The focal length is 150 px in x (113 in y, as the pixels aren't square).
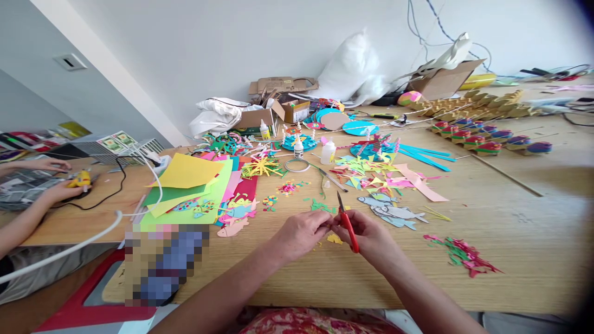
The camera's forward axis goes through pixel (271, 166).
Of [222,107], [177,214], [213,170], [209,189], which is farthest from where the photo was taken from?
[222,107]

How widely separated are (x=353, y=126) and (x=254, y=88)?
0.67 meters

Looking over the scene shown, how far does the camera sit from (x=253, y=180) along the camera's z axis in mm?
481

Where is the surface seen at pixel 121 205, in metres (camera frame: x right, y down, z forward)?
(-0.499, 0.171, 0.484)

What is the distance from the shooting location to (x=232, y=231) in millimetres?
350

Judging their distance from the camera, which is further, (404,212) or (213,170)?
(213,170)

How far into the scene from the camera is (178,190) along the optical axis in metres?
0.48

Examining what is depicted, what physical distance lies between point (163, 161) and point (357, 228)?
757mm

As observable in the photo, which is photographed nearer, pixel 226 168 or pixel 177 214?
pixel 177 214

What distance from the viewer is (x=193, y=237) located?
353 mm

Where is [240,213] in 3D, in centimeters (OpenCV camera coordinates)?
(-8.1, 16.7, 38.5)

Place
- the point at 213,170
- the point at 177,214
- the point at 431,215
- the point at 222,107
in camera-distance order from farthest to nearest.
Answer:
the point at 222,107 → the point at 213,170 → the point at 177,214 → the point at 431,215

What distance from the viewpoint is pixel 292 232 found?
0.718ft

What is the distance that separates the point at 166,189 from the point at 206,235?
0.26 m

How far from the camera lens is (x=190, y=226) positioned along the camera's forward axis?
1.155ft

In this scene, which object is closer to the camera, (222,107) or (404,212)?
(404,212)

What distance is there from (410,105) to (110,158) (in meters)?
1.55

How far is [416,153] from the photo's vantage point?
0.49m

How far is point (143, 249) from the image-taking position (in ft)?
1.07

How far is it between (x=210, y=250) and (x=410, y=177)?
573mm

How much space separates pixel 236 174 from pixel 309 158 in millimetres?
277

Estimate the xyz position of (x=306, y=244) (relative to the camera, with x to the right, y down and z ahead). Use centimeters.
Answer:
(5.2, 15.2, 21.3)

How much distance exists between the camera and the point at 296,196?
0.41 meters
